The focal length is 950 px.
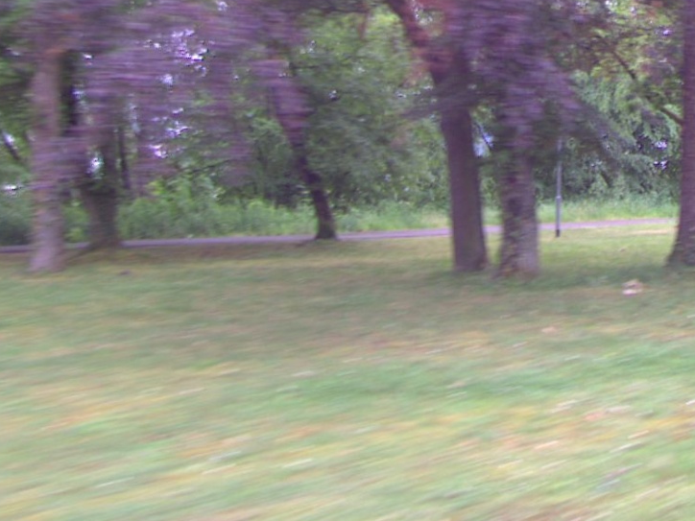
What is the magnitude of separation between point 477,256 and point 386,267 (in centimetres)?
221

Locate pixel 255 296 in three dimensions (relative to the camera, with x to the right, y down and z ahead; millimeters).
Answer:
(-1039, 390, 11749)

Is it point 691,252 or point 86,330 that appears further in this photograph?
point 691,252

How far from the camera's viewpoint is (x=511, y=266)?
11774 millimetres

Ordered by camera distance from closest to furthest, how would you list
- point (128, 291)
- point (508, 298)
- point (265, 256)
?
point (508, 298) < point (128, 291) < point (265, 256)

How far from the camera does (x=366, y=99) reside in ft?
68.0

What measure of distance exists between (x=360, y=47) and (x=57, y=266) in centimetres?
722

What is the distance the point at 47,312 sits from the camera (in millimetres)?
10787

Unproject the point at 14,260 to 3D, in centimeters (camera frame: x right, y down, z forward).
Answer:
(-552, -6, 1739)

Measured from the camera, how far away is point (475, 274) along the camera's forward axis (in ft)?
43.6

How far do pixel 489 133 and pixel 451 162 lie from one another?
1.94 m

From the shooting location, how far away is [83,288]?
1305 cm

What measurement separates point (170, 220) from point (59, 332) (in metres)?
18.0

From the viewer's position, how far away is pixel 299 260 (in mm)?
16899

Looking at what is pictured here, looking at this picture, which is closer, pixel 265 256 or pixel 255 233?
pixel 265 256

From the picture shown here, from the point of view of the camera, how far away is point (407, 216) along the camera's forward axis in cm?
2724

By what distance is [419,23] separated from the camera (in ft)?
23.7

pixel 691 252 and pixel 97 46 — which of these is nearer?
pixel 97 46

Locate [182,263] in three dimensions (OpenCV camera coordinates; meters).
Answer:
(-2.71, 0.02, 16.93)

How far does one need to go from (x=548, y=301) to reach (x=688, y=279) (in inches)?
78.4

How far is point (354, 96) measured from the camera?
20.9 m

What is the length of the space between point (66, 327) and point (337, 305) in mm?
2652

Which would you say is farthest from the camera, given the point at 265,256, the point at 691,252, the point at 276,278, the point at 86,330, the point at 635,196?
the point at 635,196
